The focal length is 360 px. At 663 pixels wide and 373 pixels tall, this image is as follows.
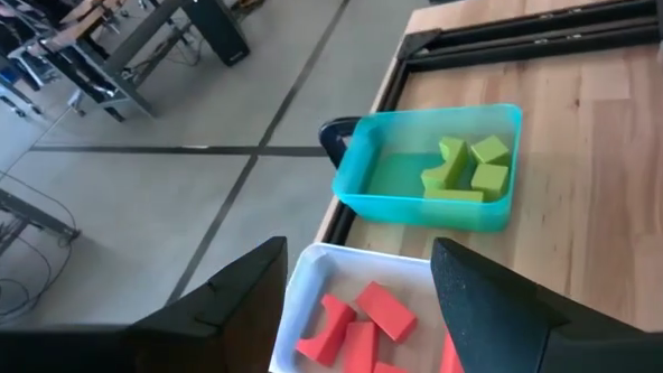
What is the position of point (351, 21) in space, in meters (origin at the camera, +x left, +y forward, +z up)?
(-0.146, 2.712, 1.225)

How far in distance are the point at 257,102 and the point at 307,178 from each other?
3.302ft

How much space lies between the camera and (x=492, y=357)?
0.074 metres

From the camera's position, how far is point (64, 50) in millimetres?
3026

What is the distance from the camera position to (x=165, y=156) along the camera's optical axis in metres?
2.690

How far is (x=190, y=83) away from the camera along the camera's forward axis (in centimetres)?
331.5

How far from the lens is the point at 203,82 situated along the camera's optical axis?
10.576 ft

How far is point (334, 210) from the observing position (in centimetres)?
45.7

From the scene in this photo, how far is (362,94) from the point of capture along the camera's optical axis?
2.092 metres

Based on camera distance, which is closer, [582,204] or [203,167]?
[582,204]

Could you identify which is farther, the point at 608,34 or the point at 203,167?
the point at 203,167

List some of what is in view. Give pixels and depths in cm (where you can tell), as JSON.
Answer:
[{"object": "teal tray", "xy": [420, 201], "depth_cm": 35.3}, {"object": "clear tray", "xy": [309, 280]}]

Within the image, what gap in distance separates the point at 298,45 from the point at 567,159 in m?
2.749

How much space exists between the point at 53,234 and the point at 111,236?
0.766 m

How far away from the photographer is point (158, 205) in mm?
2313

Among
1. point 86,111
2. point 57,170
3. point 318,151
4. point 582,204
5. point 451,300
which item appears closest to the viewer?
point 451,300

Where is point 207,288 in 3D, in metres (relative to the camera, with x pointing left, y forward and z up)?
(0.025, 0.072, -0.020)

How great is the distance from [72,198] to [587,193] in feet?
11.490
